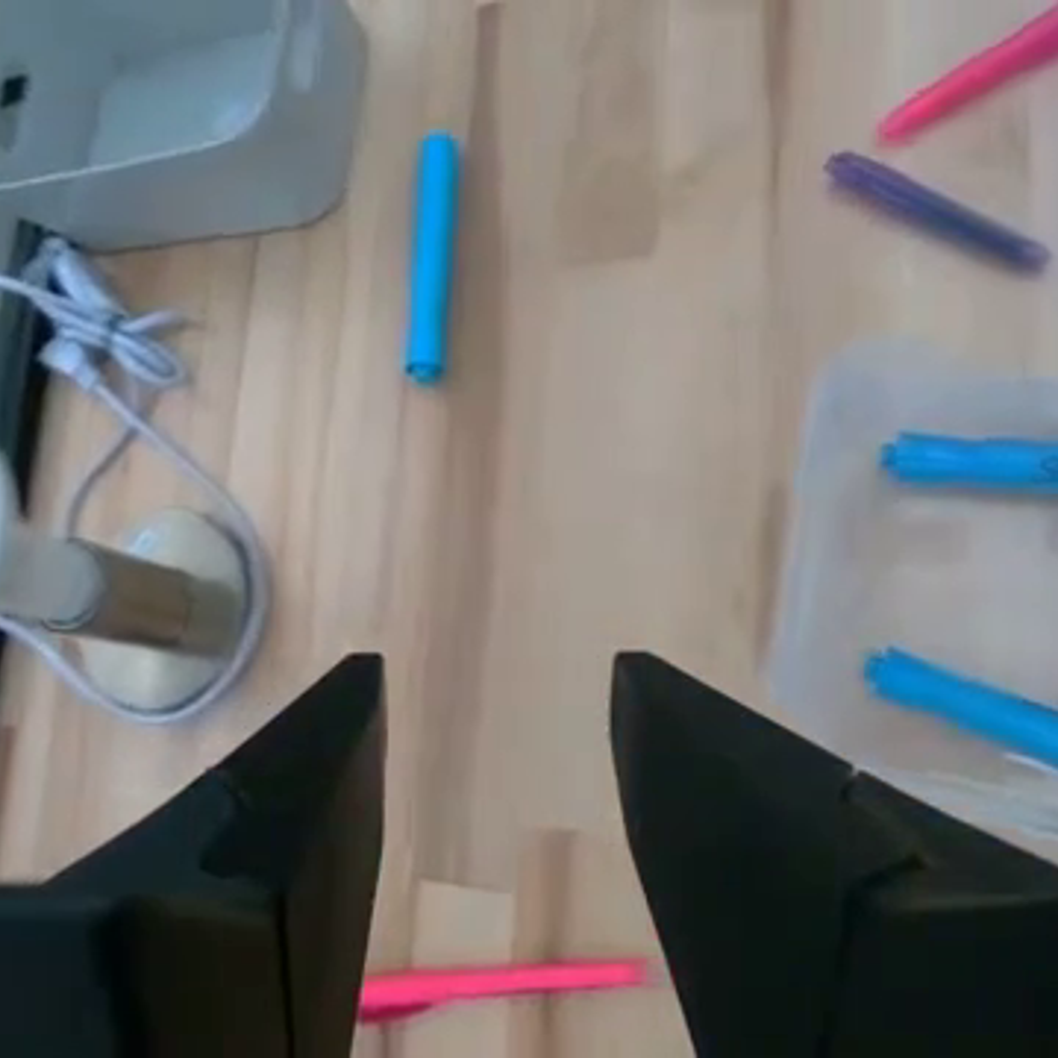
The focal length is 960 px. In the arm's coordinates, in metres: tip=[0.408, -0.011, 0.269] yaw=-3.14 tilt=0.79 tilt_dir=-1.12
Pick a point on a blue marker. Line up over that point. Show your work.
Blue marker: at (442, 157)
Spot straight below the gripper: (751, 821)
Offset right in the picture ≈ -0.100 m
Offset up in the picture ≈ 0.298 m
Picture right, in the arm's axes = (cos(yaw), sin(yaw)) = (cos(-3.14), sin(-3.14)) = (-1.000, -0.002)
Picture up, in the arm's axes = (-sin(yaw), cos(yaw)) = (0.002, -1.000)
Move = offset right · picture right + offset up · picture up = -0.100 · (-1.000, -0.002) + 0.298 · (0.002, -1.000) = (0.101, -0.298) m
Goal = tip + move = (0.408, -0.011) + (0.101, -0.298) = (0.509, -0.309) m
Length of the move = √(0.101² + (-0.298)²) = 0.315 m
Lined up before the move (within 0.02 m)? 0.315 ≥ 0.02, so no
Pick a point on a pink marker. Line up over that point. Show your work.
Pink marker: at (962, 89)
Spot straight below the gripper: (751, 821)
Offset right in the picture ≈ 0.112 m
Offset up in the picture ≈ 0.269 m
Picture right, in the arm's axes = (cos(yaw), sin(yaw)) = (cos(-3.14), sin(-3.14)) = (-1.000, -0.002)
Picture up, in the arm's axes = (-sin(yaw), cos(yaw)) = (0.002, -1.000)
Move = offset right · picture right + offset up · picture up = 0.112 · (-1.000, -0.002) + 0.269 · (0.002, -1.000) = (-0.111, -0.269) m
Goal = tip + move = (0.408, -0.011) + (-0.111, -0.269) = (0.297, -0.280) m
Length of the move = √((-0.111)² + (-0.269)²) = 0.291 m
Lined up before the move (within 0.02 m)? 0.291 ≥ 0.02, so no
